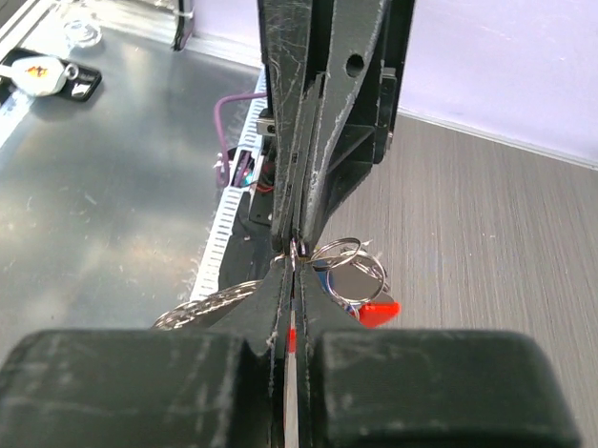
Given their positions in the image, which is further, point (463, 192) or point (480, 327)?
point (463, 192)

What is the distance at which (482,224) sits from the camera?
0.668 metres

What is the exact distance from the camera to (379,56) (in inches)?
6.51

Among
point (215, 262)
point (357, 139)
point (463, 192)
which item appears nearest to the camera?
point (357, 139)

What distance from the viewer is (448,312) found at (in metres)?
0.572

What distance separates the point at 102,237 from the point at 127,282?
0.254ft

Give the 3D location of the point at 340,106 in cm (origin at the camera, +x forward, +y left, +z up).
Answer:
(15.3, -1.7, 4.8)

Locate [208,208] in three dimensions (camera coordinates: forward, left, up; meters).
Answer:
(0.573, 0.139, 0.024)

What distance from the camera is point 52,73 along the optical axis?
58.6 cm

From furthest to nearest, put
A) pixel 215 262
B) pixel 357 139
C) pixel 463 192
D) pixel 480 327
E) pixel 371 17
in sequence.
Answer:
1. pixel 463 192
2. pixel 480 327
3. pixel 215 262
4. pixel 357 139
5. pixel 371 17

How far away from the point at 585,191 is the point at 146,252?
0.853 m

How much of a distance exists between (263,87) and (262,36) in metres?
0.591

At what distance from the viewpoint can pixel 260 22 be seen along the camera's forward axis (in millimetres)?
158

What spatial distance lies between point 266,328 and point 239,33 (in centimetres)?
77.8

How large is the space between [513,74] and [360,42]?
74.0cm

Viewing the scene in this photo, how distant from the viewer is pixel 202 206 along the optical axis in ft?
1.880

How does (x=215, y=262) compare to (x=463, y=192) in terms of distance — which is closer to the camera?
(x=215, y=262)

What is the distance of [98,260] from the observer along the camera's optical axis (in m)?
0.501

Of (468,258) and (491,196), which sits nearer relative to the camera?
(468,258)

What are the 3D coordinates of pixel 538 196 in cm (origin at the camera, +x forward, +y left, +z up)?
(73.2, -47.4, 5.4)

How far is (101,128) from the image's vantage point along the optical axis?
0.606m

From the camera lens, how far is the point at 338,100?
153mm

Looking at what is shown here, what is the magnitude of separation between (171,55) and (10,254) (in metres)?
0.452
